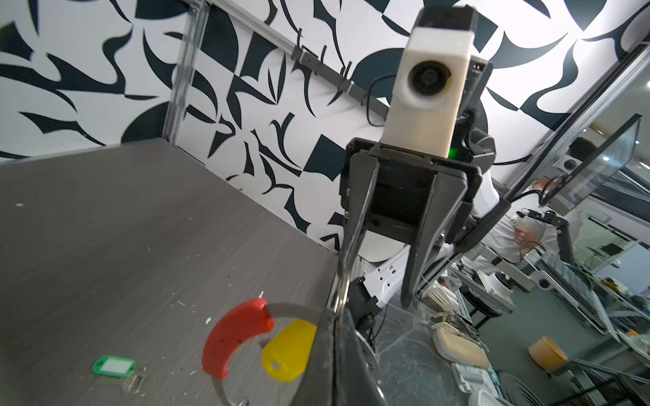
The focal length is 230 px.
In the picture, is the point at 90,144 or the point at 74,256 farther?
the point at 90,144

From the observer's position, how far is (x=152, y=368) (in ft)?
1.104

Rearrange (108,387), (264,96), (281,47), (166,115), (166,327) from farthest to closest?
(166,115)
(264,96)
(281,47)
(166,327)
(108,387)

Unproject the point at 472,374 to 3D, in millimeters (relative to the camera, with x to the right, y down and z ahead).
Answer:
(379, 461, 619)

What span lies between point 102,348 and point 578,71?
3.474 feet

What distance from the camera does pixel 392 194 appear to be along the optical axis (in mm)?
182

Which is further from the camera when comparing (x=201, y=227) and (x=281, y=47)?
(x=281, y=47)

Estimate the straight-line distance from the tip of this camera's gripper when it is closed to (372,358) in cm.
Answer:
47.1

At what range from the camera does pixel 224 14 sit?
0.663 metres

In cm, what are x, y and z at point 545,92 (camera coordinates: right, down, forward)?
(53.0, -23.7, 56.7)

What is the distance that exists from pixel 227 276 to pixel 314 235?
375mm

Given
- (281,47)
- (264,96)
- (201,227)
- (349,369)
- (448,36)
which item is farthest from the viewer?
(264,96)

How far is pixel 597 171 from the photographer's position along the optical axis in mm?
501

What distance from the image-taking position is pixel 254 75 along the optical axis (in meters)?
0.702

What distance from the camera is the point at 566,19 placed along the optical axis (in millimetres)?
516

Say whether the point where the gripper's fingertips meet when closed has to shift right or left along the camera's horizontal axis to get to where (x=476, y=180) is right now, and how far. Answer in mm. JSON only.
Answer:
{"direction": "right", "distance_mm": 101}

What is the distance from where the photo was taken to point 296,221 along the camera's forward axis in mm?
838

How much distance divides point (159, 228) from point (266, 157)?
14.51 inches

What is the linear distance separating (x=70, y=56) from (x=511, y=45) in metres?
0.999

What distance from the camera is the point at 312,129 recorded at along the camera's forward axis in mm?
718

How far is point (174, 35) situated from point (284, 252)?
2.195ft

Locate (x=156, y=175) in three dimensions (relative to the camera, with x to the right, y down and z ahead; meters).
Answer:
(-0.493, -0.050, 0.629)

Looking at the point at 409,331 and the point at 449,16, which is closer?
the point at 449,16

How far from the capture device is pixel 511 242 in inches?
26.59

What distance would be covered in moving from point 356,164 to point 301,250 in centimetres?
58.2

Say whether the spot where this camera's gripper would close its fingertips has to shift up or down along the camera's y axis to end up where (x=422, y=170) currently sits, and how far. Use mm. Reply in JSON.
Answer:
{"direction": "up", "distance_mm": 66}

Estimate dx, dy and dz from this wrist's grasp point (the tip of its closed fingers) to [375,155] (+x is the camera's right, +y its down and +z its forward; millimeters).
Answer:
(31, -77, 70)
